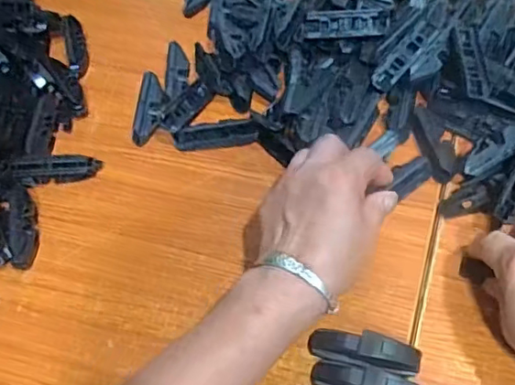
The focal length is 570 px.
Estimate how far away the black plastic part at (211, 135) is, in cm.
49.2
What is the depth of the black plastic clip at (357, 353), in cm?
38.9
